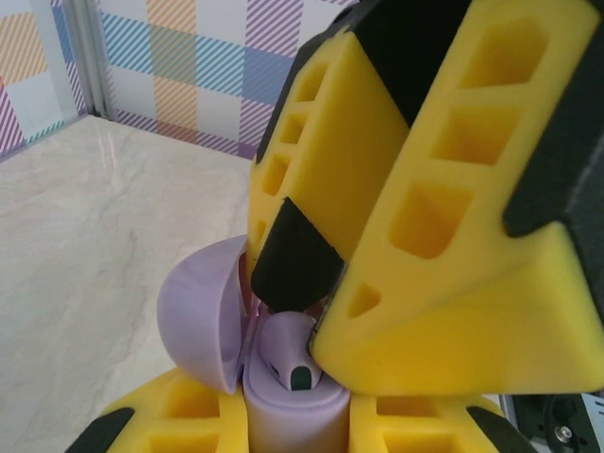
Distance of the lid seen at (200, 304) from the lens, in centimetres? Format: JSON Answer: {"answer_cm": 6}
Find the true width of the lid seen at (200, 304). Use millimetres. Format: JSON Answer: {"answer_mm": 16}
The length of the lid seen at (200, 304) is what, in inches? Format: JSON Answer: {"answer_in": 1}
